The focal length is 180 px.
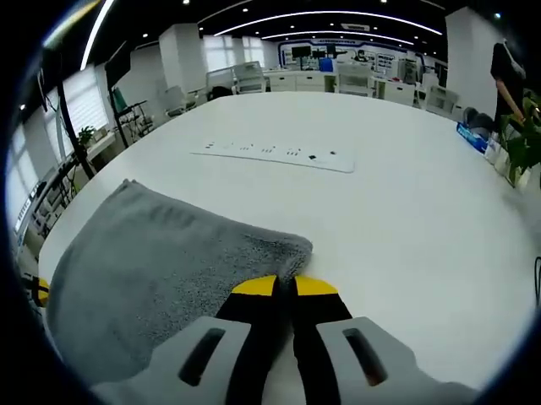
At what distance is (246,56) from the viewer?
4.402 meters

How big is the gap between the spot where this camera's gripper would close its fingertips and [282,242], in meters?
0.024

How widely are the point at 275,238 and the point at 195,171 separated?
19.0 cm

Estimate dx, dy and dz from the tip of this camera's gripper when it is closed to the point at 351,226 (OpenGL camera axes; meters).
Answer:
(0.054, 0.028, -0.028)

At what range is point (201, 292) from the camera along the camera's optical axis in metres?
0.108

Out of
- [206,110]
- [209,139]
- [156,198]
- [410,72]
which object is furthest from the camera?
[410,72]

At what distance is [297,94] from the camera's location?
661mm

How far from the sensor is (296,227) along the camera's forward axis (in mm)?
162

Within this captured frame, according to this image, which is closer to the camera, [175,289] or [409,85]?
[175,289]

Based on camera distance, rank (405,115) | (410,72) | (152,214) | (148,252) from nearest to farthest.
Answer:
(148,252) < (152,214) < (405,115) < (410,72)

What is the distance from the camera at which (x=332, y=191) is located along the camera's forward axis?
19.4cm

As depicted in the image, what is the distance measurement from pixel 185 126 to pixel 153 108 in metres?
4.139

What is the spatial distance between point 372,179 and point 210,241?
0.194 meters

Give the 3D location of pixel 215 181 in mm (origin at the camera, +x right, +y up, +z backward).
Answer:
(-88, 21, -229)

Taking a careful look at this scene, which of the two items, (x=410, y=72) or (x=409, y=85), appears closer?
(x=409, y=85)

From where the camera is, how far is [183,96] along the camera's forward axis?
2.498 metres

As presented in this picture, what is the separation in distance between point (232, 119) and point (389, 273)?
0.484 meters

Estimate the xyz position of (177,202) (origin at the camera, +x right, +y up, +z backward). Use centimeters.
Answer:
(-12.1, -0.6, -18.5)

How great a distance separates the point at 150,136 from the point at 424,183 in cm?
79.8

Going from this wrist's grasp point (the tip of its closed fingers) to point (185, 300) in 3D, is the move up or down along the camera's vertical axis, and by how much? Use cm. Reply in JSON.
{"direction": "down", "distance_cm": 2.2}

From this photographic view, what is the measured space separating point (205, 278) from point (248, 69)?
2813 millimetres

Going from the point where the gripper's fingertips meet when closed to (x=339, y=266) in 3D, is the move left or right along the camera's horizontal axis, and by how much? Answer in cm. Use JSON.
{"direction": "right", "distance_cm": 3.5}

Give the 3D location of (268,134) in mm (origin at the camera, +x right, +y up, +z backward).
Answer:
(-24, 121, -331)

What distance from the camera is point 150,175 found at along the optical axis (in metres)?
0.274

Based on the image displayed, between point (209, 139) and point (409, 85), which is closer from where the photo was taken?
point (209, 139)

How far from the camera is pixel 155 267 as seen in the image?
0.122 metres

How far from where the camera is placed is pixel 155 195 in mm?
204
